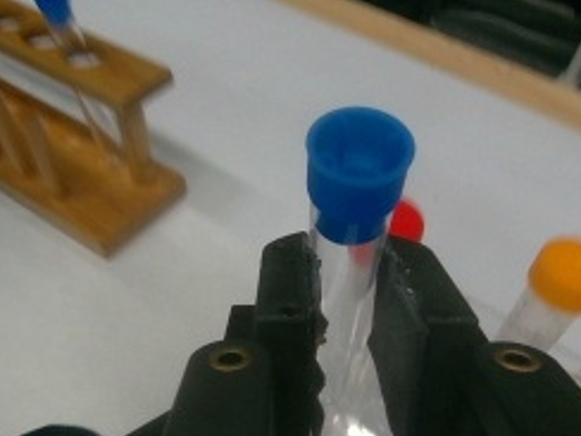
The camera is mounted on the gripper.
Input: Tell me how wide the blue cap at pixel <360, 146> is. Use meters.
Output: 0.012 m
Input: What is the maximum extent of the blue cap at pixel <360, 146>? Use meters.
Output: 0.018 m
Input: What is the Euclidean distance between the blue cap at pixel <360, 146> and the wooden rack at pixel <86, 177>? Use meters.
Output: 0.273 m
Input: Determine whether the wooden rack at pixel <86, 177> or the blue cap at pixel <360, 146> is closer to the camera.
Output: the blue cap
